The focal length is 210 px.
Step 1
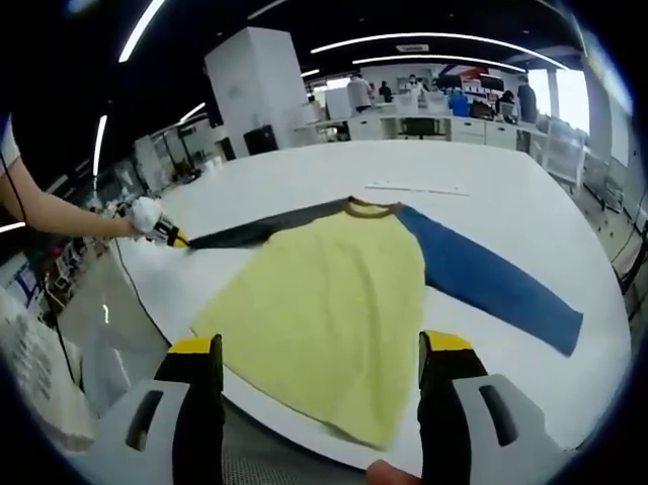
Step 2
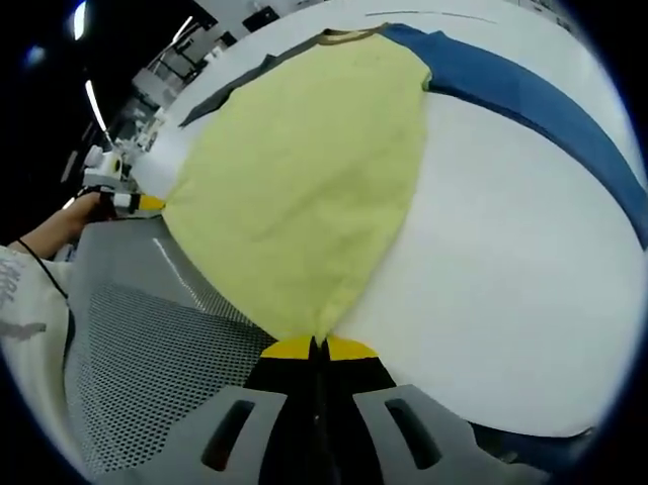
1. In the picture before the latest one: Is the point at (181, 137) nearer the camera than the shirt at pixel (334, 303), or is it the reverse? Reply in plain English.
The shirt at pixel (334, 303) sits closer.
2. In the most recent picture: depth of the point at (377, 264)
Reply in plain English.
0.4 feet from the camera.
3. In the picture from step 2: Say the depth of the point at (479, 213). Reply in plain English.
I'd say 0.3 feet.
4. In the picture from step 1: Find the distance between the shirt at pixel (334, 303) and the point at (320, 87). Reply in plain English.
Close to 21.9 feet.
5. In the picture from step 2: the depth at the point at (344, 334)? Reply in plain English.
Close to 0.4 feet.
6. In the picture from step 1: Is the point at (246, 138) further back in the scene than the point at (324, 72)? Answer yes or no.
No.
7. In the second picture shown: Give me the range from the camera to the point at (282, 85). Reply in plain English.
Approximately 0.7 feet.
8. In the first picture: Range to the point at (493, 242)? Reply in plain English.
The point at (493, 242) sits about 1.0 feet away.
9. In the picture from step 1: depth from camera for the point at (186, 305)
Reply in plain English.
Maybe 1.2 feet.
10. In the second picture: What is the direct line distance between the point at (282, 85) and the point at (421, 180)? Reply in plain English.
They're about 0.8 feet apart.
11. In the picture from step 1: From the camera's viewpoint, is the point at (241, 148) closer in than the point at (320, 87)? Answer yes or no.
Yes.
